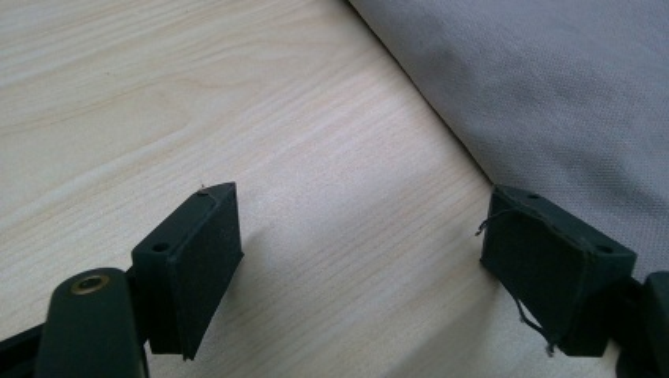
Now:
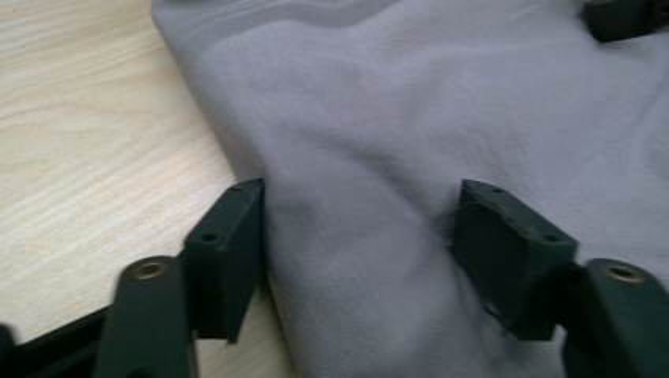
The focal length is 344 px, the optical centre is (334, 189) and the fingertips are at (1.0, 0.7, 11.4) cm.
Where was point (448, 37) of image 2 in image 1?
out of view
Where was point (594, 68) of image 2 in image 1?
out of view
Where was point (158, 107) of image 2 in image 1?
[336, 39]
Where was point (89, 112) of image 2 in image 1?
[280, 45]
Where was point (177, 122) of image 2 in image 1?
[355, 48]
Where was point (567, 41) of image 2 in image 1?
out of view
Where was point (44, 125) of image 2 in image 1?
[249, 56]
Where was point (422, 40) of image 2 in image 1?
out of view
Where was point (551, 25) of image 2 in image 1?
out of view
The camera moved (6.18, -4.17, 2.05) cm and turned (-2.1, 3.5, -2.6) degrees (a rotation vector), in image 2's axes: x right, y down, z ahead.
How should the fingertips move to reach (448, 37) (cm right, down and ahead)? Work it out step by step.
Match in image 1: out of view, so can't triangulate
Estimated depth ≈ 13.2 cm
Right of the camera = (x - centre x) · depth / focal length = (448 - 334) · 13.2 / 344 = 4.4 cm
Down from the camera = (y - centre y) · depth / focal length = (37 - 189) · 13.2 / 344 = -5.8 cm
Offset = (right, down, depth) - fingertips = (4.4, -5.8, 13.2) - (1.0, 0.7, 11.4) = (3.4, -6.5, 1.8) cm
Is that point where the fingertips would close? no
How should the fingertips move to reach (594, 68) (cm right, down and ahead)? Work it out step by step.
Match in image 1: out of view, so can't triangulate
Estimated depth ≈ 13.4 cm
Right of the camera = (x - centre x) · depth / focal length = (594 - 334) · 13.4 / 344 = 10.1 cm
Down from the camera = (y - centre y) · depth / focal length = (68 - 189) · 13.4 / 344 = -4.7 cm
Offset = (right, down, depth) - fingertips = (10.1, -4.7, 13.4) - (1.0, 0.7, 11.4) = (9.1, -5.4, 2.0) cm
Is that point where the fingertips would close? no
